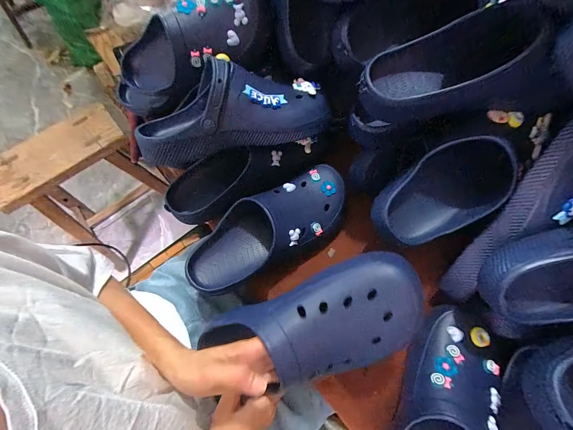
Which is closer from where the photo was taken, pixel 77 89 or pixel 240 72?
pixel 240 72

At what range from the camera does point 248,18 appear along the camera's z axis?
0.415 m

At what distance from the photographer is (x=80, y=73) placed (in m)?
1.776

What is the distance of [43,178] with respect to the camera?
73.1 cm

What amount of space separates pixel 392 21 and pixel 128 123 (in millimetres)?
689

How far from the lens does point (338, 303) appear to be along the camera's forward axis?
29.3 centimetres

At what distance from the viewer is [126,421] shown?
0.736ft

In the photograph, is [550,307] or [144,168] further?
[144,168]

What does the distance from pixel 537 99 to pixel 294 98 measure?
0.311 m

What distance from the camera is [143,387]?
0.288 metres

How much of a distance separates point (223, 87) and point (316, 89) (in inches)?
6.14

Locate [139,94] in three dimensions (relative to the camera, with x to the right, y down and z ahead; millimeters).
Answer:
(-293, -241, 556)

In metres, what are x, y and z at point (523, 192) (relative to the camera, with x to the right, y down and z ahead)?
(0.275, -0.026, 0.322)

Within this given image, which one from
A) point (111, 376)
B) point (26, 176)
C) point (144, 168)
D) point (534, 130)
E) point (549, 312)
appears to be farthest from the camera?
point (144, 168)

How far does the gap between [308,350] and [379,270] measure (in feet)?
0.374

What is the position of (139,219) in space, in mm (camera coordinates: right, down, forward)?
(-679, 19, 1289)

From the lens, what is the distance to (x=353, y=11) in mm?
373

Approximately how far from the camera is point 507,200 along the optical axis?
0.335m

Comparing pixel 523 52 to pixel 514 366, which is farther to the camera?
pixel 514 366

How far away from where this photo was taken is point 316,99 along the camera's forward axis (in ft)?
1.431

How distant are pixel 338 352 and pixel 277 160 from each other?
300 mm

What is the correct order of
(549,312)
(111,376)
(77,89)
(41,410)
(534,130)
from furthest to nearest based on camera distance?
(77,89), (534,130), (549,312), (111,376), (41,410)

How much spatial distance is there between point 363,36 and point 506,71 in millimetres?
191
